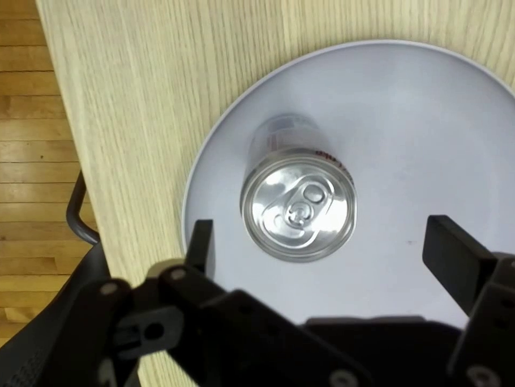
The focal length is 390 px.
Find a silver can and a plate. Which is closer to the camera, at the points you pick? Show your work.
Silver can: at (298, 196), depth ≈ 18.0 cm
Plate: at (429, 127), depth ≈ 27.2 cm
Comparison: 18.0 < 27.2
Closer: silver can
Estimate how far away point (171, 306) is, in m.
0.109
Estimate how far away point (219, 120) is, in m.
0.259
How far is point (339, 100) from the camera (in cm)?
26.6
